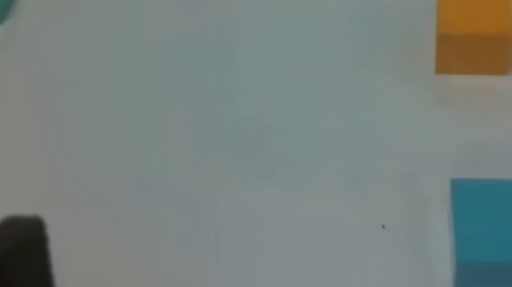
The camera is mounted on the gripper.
The forward distance from the fingertips along the approach axis to the orange block at pixel column 475, row 11 is 10.2 inches.
In the pointing direction, the distance still to close between the jaws and the blue cube at pixel column 499, row 214 is 6.6 inches.
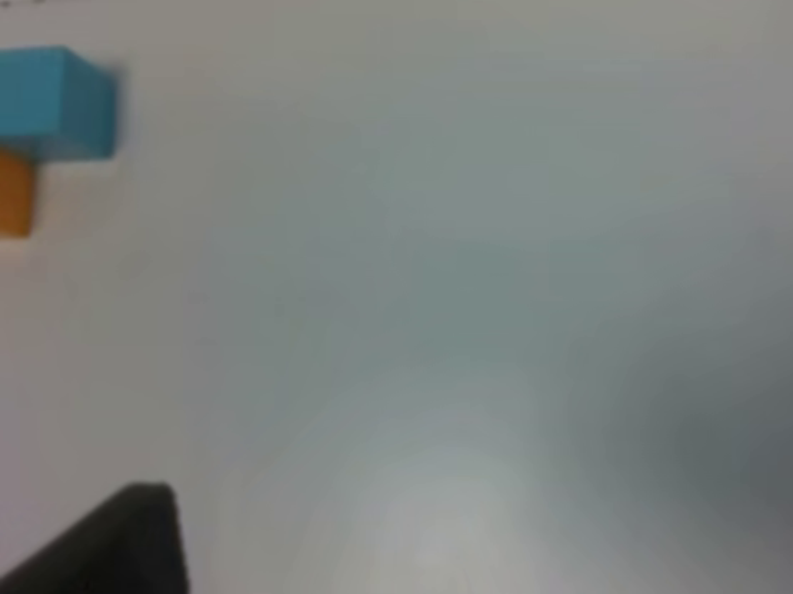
The forward distance from the fingertips along the approach axis to the orange block at pixel column 17, row 173 is 10.4 inches.
In the pointing direction, the distance still to close between the jaws and the blue block at pixel column 59, row 102 is 9.8 inches.
